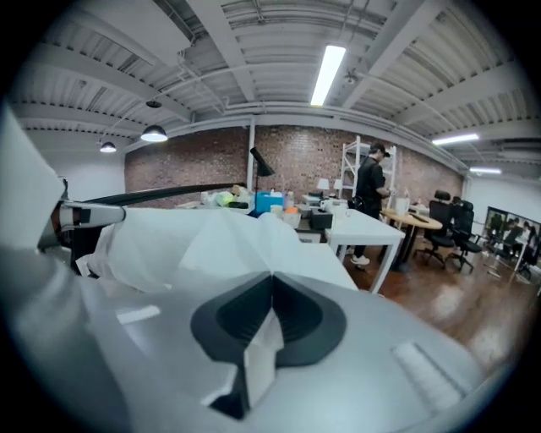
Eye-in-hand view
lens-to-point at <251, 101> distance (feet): 6.8
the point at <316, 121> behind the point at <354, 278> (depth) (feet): 4.0
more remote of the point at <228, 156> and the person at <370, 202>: point at <228, 156>
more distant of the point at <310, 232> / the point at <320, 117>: point at <320, 117>
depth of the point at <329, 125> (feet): 8.1
